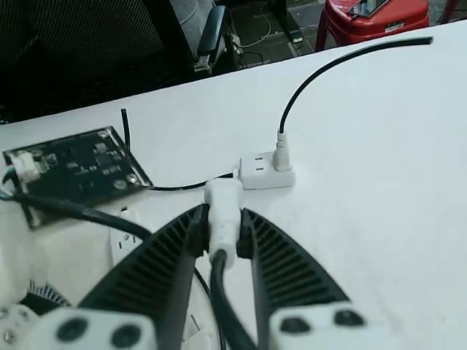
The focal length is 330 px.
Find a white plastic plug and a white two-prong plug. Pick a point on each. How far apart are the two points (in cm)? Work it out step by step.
White plastic plug: pixel (222, 192), depth ≈ 13.9 cm
White two-prong plug: pixel (263, 170), depth ≈ 29.0 cm
Gap across the image ≈ 3.4 cm
Depth gap = 29.0 - 13.9 = 15.1 cm
Distance = √(gap across the image² + depth gap²) = √(3.4² + 15.1²) = 15.5 cm
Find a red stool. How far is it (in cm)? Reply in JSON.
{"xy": [399, 16], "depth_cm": 84.8}
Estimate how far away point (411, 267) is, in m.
0.235
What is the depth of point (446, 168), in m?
0.276
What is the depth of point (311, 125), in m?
0.336
